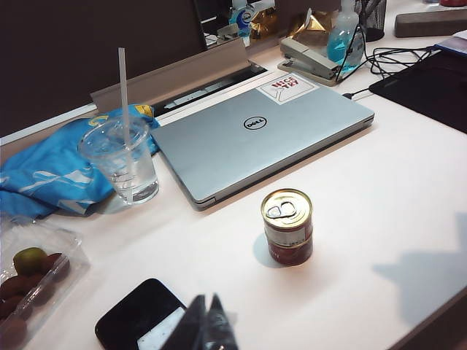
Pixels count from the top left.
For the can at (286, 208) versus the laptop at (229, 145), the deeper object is the laptop.
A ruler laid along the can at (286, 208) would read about 8.7 cm.
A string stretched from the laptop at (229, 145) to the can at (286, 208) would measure 21.1 cm.
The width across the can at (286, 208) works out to 5.0 cm.
